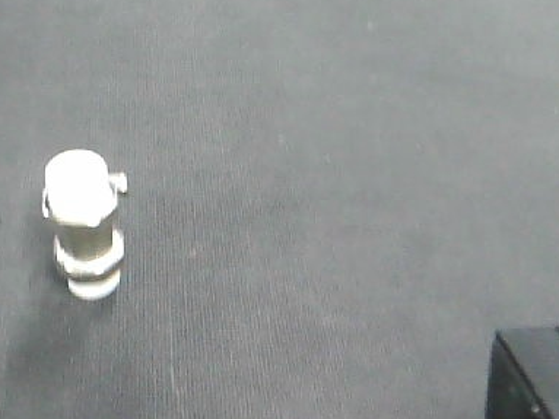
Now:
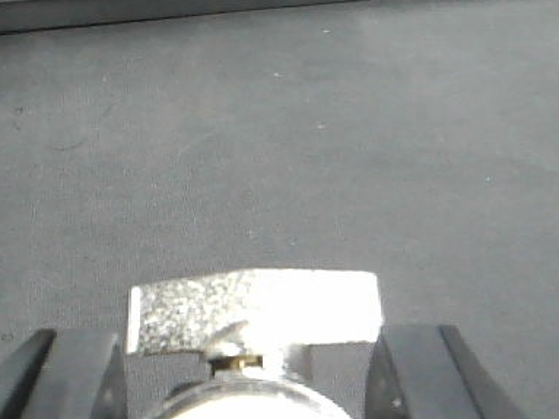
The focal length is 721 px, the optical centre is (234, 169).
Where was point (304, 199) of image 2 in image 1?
[344, 107]
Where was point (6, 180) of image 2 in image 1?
[9, 41]
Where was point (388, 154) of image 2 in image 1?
[445, 67]
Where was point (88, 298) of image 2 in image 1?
hidden
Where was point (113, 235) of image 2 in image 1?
[124, 121]
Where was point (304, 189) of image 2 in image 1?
[345, 95]
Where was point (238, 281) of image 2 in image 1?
moved
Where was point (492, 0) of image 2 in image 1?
out of view
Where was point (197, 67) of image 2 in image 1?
out of view
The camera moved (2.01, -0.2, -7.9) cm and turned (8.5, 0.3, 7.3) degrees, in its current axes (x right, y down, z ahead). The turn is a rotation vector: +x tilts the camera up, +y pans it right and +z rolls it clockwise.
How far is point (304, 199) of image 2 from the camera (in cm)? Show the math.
Match in image 1: (344, 107)
Lens distortion: small
Corrected for the turn = (344, 107) rotated by (-8.5, -0.3, -7.3) degrees = (338, 201)
Disparity in x = 338 - 304 = 34 px
Pixels from centre = 338 - 234 = 104 px
Depth = (focal length * move right - pixels from centre * move ahead) / disparity = (721 * 2.01 - 104 * (-7.9)) / 34 = (1449.21 - (-821.6)) / 34 = 2270.81 / 34 = 66.8 cm
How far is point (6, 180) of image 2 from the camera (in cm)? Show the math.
Match in image 1: (9, 41)
Lens distortion: small
Corrected for the turn = (9, 41) rotated by (-8.5, -0.3, -7.3) degrees = (0, 178)
Disparity in x = 0 - 6 = -6 px, too small to triangulate
Depth ~ 69.5 cm
